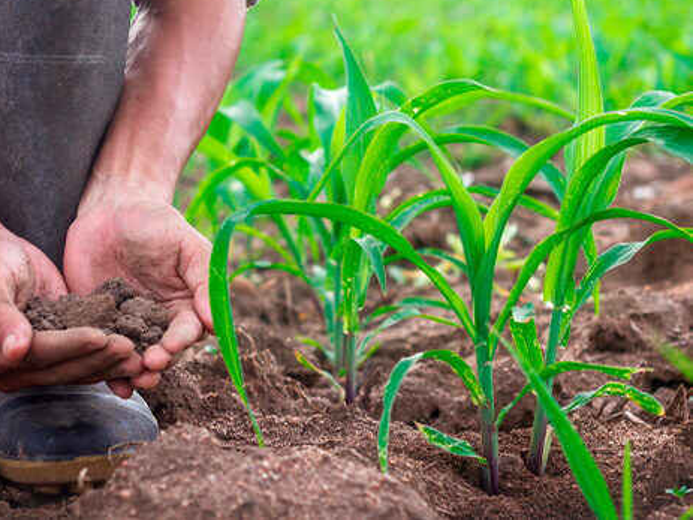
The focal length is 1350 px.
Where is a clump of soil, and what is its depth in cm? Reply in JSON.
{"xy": [104, 313], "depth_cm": 117.5}
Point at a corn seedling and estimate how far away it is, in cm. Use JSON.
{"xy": [340, 180], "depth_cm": 139.7}
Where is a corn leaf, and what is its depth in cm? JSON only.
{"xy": [301, 210], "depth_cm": 107.8}
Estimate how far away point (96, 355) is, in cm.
112.3
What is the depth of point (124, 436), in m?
1.199
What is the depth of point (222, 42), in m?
1.452
